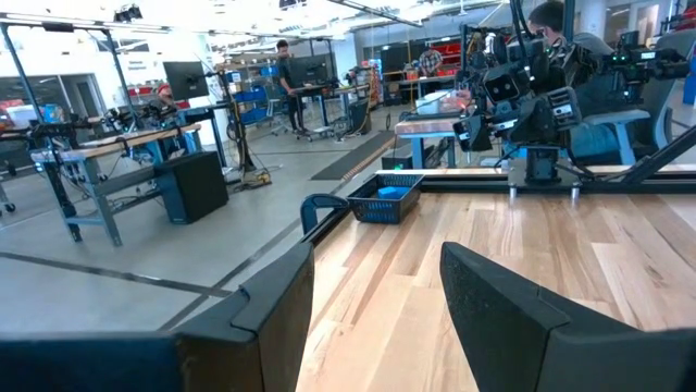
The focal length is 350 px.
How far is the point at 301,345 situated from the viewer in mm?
90

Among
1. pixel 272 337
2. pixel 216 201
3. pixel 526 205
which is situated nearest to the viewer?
pixel 272 337

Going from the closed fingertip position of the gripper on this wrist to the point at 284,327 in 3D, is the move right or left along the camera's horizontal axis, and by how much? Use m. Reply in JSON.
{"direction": "left", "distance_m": 0.024}

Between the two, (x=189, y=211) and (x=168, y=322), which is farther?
(x=189, y=211)

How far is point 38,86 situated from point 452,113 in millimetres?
4523

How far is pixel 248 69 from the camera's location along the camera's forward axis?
16.900ft

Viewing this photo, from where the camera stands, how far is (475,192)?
75.5 centimetres

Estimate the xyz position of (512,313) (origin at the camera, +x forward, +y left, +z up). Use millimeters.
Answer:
(69, -32, -22)

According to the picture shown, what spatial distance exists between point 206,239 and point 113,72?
2.79 m

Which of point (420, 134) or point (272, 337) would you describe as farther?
point (420, 134)

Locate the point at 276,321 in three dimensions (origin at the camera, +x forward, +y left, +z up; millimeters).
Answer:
(67, 14, -23)

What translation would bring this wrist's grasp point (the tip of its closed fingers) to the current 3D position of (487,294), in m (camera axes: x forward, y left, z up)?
(-0.032, -0.020, -0.002)

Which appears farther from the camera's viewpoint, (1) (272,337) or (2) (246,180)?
(2) (246,180)

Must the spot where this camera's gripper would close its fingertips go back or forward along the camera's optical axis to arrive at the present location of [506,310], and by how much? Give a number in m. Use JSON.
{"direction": "back", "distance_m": 0.038}

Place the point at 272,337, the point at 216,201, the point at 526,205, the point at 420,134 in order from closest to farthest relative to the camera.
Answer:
the point at 272,337 < the point at 526,205 < the point at 420,134 < the point at 216,201

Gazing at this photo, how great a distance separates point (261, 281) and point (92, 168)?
11.718ft

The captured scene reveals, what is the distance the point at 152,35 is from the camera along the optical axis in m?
4.47

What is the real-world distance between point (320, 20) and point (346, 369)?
5428 mm

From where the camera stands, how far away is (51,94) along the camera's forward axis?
3.92 metres

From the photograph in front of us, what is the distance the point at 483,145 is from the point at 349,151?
14.599 feet

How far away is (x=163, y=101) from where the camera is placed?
3.60 m

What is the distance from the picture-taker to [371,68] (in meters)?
5.06

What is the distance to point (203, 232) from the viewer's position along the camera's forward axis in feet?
10.51

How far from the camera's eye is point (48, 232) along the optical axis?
3.72m

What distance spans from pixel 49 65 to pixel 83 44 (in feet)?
1.43

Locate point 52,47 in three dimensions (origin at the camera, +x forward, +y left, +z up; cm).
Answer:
(387.7, 331.2, 168.8)

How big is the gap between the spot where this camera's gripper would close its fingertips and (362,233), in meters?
0.53
